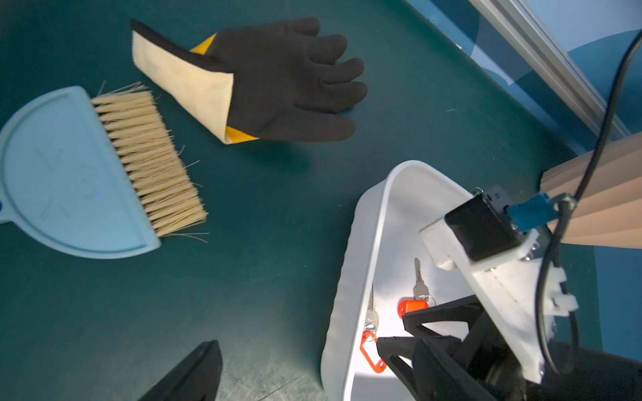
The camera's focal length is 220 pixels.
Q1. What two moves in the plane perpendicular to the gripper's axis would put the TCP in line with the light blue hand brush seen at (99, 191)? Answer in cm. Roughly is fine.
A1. left by 15 centimeters, up by 3 centimeters

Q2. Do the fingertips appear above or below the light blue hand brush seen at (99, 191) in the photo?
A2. below

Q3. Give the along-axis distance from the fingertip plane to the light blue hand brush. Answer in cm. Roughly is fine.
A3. 9 centimeters

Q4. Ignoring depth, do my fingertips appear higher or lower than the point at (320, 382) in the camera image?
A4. higher

